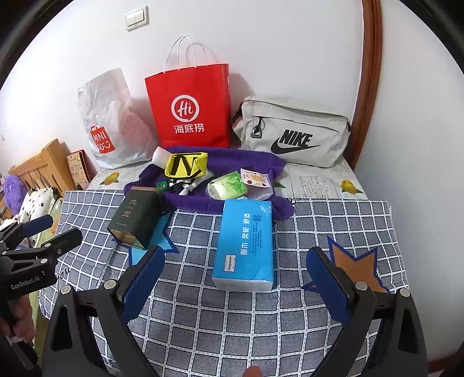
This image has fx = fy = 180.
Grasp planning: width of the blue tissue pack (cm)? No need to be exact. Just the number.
9
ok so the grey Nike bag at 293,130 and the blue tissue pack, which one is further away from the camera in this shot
grey Nike bag
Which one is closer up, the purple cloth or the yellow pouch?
yellow pouch
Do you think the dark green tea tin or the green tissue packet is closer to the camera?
dark green tea tin
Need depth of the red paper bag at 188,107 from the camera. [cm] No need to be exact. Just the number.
45
